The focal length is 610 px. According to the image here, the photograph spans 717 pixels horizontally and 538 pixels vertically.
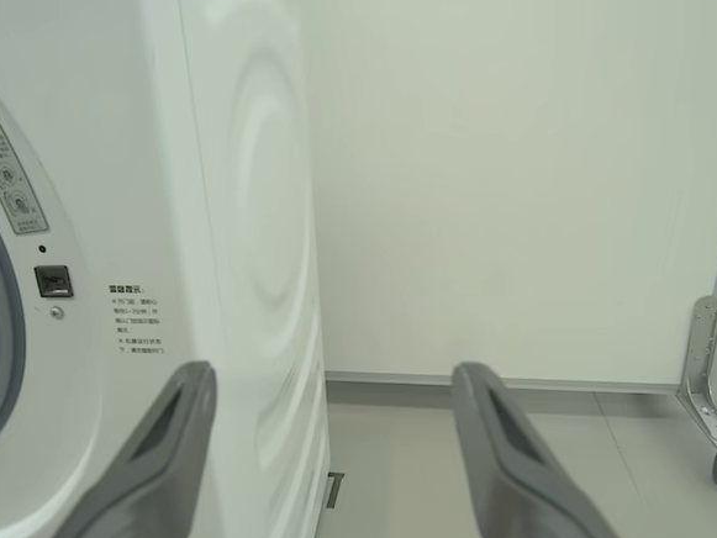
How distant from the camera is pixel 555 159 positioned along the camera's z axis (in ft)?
2.882

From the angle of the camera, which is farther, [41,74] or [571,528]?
[41,74]

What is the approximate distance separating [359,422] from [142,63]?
0.803 metres

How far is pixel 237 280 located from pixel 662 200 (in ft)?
2.267

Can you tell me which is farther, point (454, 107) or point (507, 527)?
point (454, 107)

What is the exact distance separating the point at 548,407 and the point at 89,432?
0.875m

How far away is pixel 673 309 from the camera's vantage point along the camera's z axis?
944mm

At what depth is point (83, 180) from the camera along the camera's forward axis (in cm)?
32.2

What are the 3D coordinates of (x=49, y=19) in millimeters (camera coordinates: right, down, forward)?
(-152, -123, 296)

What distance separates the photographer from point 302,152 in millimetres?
657

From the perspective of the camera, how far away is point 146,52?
300 millimetres

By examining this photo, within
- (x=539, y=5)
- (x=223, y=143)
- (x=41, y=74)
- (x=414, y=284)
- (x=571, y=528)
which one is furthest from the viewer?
(x=414, y=284)

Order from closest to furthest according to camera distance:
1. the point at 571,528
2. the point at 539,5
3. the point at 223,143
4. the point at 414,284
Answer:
1. the point at 571,528
2. the point at 223,143
3. the point at 539,5
4. the point at 414,284

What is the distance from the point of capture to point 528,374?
3.315ft

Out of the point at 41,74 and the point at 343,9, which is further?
the point at 343,9

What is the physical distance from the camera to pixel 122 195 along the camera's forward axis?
32.4 cm

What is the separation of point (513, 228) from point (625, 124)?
0.197 metres

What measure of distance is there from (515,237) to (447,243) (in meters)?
0.098

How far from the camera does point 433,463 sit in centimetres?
90.6

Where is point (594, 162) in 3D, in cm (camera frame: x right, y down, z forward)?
(32.2, -14.4, 87.3)

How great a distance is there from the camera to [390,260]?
958 mm

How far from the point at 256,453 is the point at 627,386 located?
0.746 m

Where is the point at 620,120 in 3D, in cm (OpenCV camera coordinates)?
(34.6, -19.6, 85.1)
